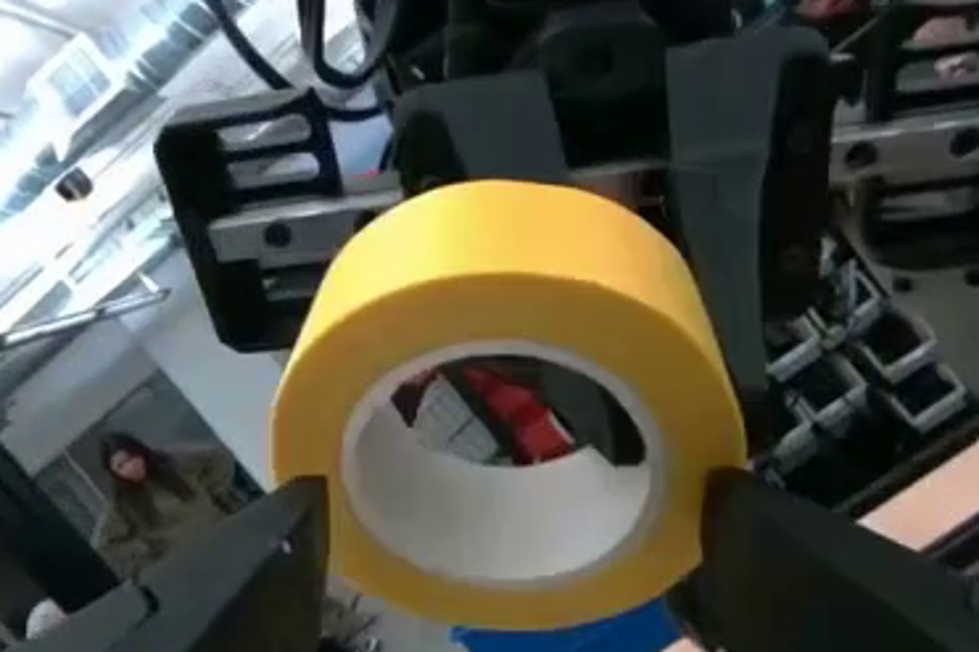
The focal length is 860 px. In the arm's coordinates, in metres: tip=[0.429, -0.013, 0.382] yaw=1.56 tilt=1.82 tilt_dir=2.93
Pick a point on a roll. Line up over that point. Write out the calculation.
Roll: pixel (505, 331)
Spot straight below the gripper: (511, 503)
Error right in the picture ≈ 0.012 m
Error up in the picture ≈ -0.011 m, ignoring height (the point only appears above the landing spot because of the viewpoint)
Picture right, in the arm's axes = (cos(yaw), sin(yaw)) = (cos(1.56), sin(1.56)) = (0.011, 1.000)
Picture up, in the arm's axes = (-sin(yaw), cos(yaw)) = (-1.000, 0.011)
Move = error right · picture right + error up · picture up = 0.012 · (0.011, 1.000) + (-0.011) · (-1.000, 0.011) = (0.011, 0.012) m
Goal = tip + move = (0.429, -0.013) + (0.011, 0.012) = (0.440, -0.001) m
Distance to move = √(0.011² + 0.012²) = 0.016 m
Lined up to begin with (within 0.02 m)? 0.016 < 0.02, so yes
